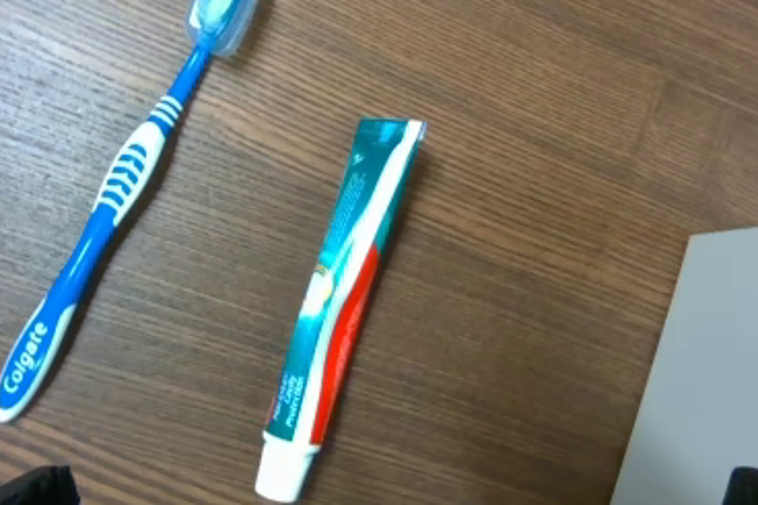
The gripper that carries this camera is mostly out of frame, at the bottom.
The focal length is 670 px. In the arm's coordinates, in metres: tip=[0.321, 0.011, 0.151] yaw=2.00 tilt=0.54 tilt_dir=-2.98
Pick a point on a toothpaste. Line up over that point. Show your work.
Toothpaste: pixel (326, 332)
Spot straight below the gripper: (335, 382)
Error right in the picture ≈ -0.004 m
Error up in the picture ≈ 0.018 m
Picture right, in the arm's axes = (cos(yaw), sin(yaw)) = (cos(2.00), sin(2.00)) = (-0.416, 0.909)
Picture up, in the arm's axes = (-sin(yaw), cos(yaw)) = (-0.909, -0.416)
Move = error right × picture right + error up × picture up = -0.004 × (-0.416, 0.909) + 0.018 × (-0.909, -0.416) = (-0.015, -0.011) m
Goal = tip + move = (0.321, 0.011) + (-0.015, -0.011) = (0.306, 0.000) m
Distance to move = √((-0.015)² + (-0.011)²) = 0.019 m
Lined up to begin with (within 0.02 m)? 0.019 < 0.02, so yes
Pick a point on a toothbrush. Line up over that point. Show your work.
Toothbrush: pixel (221, 13)
Spot straight below the gripper: (335, 382)
Error right in the picture ≈ -0.042 m
Error up in the picture ≈ 0.128 m
Picture right, in the arm's axes = (cos(yaw), sin(yaw)) = (cos(2.00), sin(2.00)) = (-0.416, 0.909)
Picture up, in the arm's axes = (-sin(yaw), cos(yaw)) = (-0.909, -0.416)
Move = error right × picture right + error up × picture up = -0.042 × (-0.416, 0.909) + 0.128 × (-0.909, -0.416) = (-0.099, -0.091) m
Goal = tip + move = (0.321, 0.011) + (-0.099, -0.091) = (0.222, -0.080) m
Distance to move = √((-0.099)² + (-0.091)²) = 0.134 m
Lined up to begin with (within 0.02 m)? 0.134 ≥ 0.02, so no
